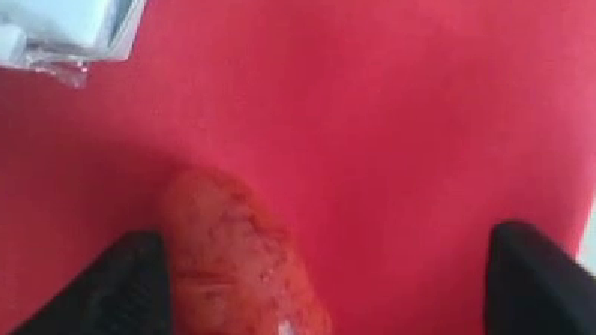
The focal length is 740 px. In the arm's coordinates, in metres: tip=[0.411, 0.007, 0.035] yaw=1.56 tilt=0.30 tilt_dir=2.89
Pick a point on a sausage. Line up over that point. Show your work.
Sausage: at (252, 329)
Spot straight below the gripper: (306, 213)
Offset right in the image ≈ -0.011 m
Offset up in the image ≈ -0.018 m
Image right, in the arm's axes = (cos(yaw), sin(yaw)) = (cos(1.56), sin(1.56)) = (0.011, 1.000)
Image up, in the arm's axes = (-sin(yaw), cos(yaw)) = (-1.000, 0.011)
Move = offset right * image right + offset up * image up = -0.011 * (0.011, 1.000) + (-0.018) * (-1.000, 0.011) = (0.018, -0.011) m
New position = tip + move = (0.411, 0.007) + (0.018, -0.011) = (0.429, -0.004) m
Length of the move = sqrt(0.018^2 + (-0.011)^2) = 0.021 m
Lined up to begin with (within 0.02 m)? 0.021 >= 0.02, so no
